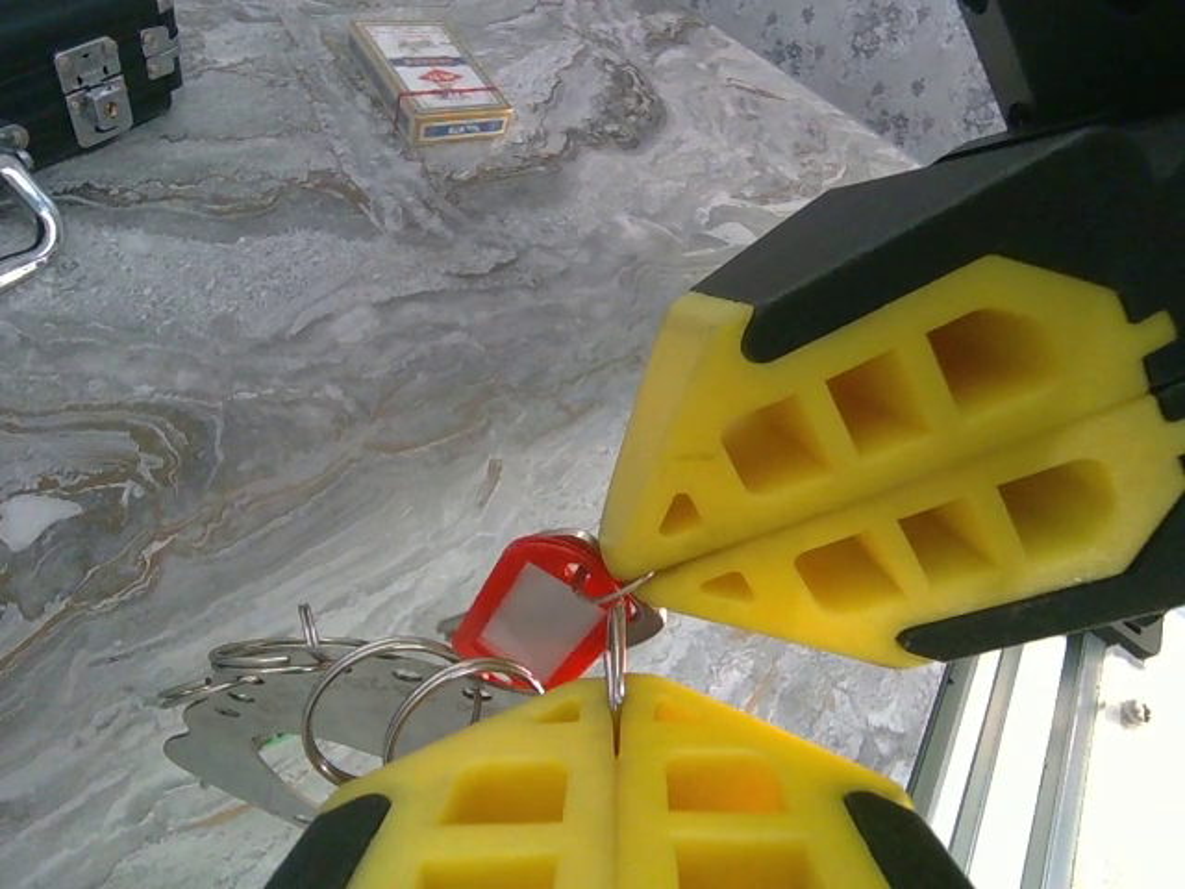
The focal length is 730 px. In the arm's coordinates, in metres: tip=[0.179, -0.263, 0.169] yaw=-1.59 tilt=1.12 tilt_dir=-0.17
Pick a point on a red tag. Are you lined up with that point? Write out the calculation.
Red tag: pixel (528, 617)
Spot straight below the gripper: (447, 870)
Error right in the image ≈ -0.009 m (as if seen from straight overhead; perspective puts the point's pixel right of the landing spot)
Error up in the image ≈ 0.017 m
Image right, in the arm's axes = (cos(yaw), sin(yaw)) = (cos(-1.59), sin(-1.59)) = (-0.019, -1.000)
Image up, in the arm's axes = (-sin(yaw), cos(yaw)) = (1.000, -0.019)
Move = error right × image right + error up × image up = -0.009 × (-0.019, -1.000) + 0.017 × (1.000, -0.019) = (0.017, 0.009) m
Target = tip + move = (0.179, -0.263) + (0.017, 0.009) = (0.196, -0.254) m
Distance to move = √(0.017² + 0.009²) = 0.019 m
Lined up (within 0.02 m)? 0.019 < 0.02, so yes
